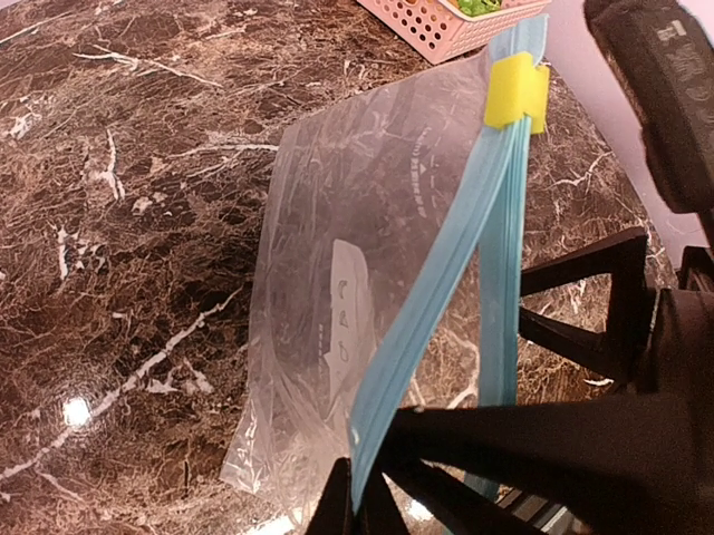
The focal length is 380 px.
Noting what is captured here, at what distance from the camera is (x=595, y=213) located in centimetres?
40.0

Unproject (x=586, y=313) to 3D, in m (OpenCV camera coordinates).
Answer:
(0.248, 0.047, 0.343)

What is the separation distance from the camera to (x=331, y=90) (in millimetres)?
335

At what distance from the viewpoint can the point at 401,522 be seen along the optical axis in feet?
0.202

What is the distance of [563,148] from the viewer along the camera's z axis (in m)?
0.422

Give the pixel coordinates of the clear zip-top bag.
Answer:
(336, 223)

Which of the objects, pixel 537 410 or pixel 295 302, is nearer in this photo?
pixel 537 410

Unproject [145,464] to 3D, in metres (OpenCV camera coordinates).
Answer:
(-0.129, 0.125, 0.198)

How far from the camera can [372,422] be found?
0.081m

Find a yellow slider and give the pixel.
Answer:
[515, 91]

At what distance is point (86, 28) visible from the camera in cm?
28.2

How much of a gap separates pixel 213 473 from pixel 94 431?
0.275 ft

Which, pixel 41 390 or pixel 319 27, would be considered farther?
pixel 319 27

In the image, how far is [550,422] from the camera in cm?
5.8

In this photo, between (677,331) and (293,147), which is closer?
(677,331)

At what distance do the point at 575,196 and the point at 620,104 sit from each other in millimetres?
268

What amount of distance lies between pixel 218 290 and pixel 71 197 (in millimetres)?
140

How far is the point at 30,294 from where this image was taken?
0.205 metres

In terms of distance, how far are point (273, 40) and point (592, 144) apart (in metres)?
0.448
